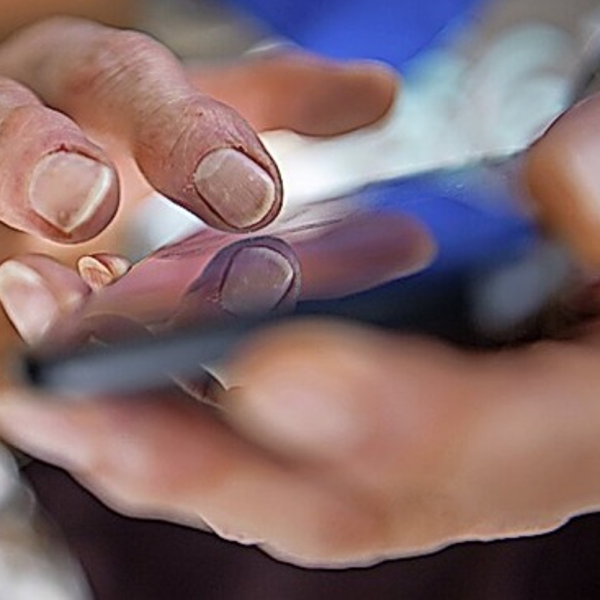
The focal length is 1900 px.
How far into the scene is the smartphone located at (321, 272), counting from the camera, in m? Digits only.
0.408

